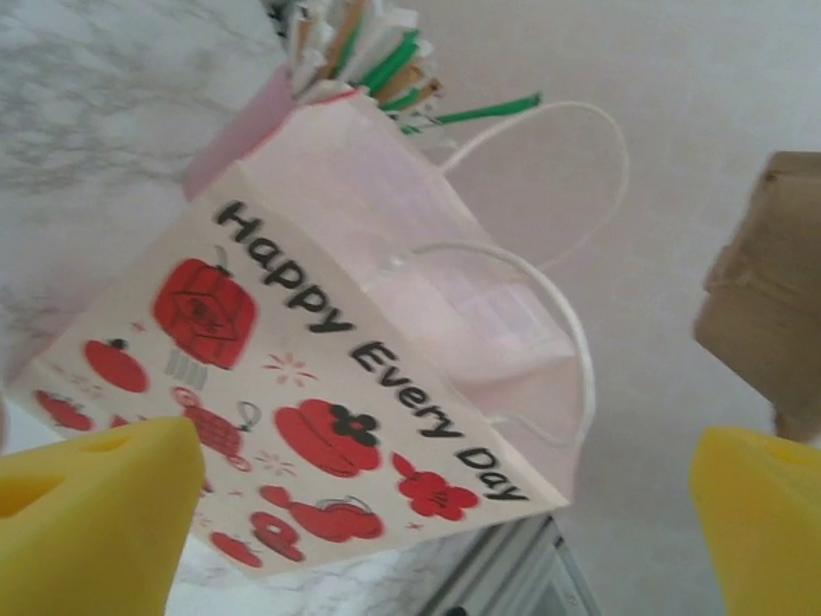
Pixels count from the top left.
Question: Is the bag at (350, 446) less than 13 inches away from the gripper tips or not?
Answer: Yes.

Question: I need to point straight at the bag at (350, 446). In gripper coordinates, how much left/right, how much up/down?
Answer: Left by 1.9 inches; down by 5.0 inches.

